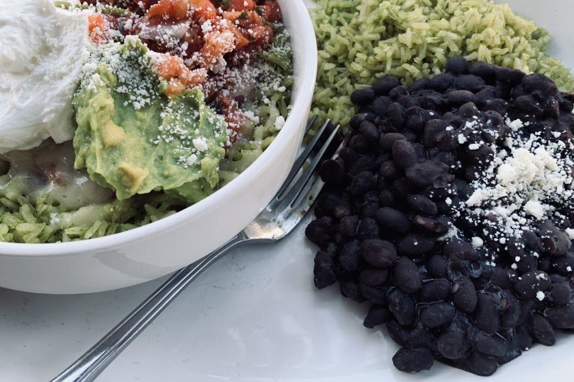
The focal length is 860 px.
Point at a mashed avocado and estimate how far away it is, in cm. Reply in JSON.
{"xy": [147, 137], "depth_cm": 32.8}
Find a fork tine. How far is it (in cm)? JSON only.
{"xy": [308, 170], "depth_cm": 40.6}
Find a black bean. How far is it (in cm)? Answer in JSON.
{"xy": [427, 173], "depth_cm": 36.4}
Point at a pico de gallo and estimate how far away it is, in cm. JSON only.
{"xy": [181, 11], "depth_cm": 35.3}
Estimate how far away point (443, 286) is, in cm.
35.3
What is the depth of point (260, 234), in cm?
38.4
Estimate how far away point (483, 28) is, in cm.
42.7
